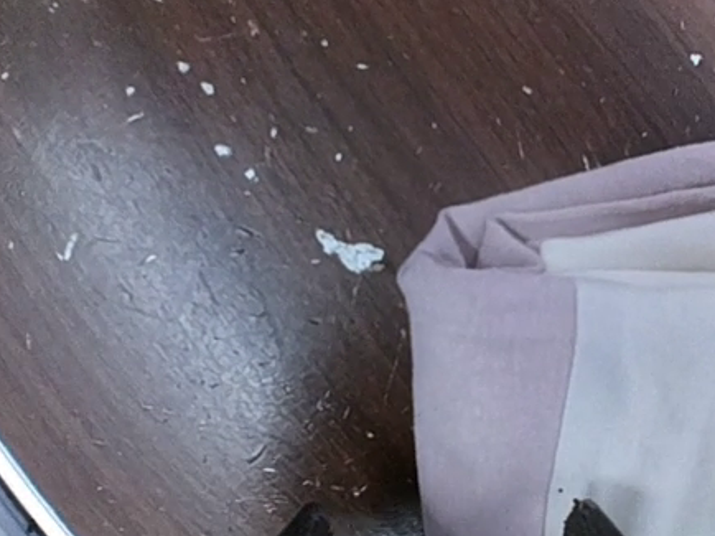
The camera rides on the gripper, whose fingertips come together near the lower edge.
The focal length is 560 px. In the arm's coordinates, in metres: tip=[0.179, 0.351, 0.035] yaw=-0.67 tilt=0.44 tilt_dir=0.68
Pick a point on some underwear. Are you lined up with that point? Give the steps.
Underwear: pixel (681, 366)
Going straight down, the gripper lands at: (444, 507)
Error right in the image: about 0.048 m
Error up in the image: about 0.026 m
Image right, in the arm's axes = (cos(yaw), sin(yaw)) = (cos(-0.67), sin(-0.67)) = (0.784, -0.621)
Image up, in the arm's axes = (-sin(yaw), cos(yaw)) = (0.621, 0.784)
Move = error right * image right + error up * image up = 0.048 * (0.784, -0.621) + 0.026 * (0.621, 0.784) = (0.054, -0.009) m
Target = tip + move = (0.179, 0.351) + (0.054, -0.009) = (0.233, 0.342) m
Length of the move = sqrt(0.054^2 + (-0.009)^2) = 0.055 m
Lined up (within 0.02 m)? 0.055 >= 0.02, so no
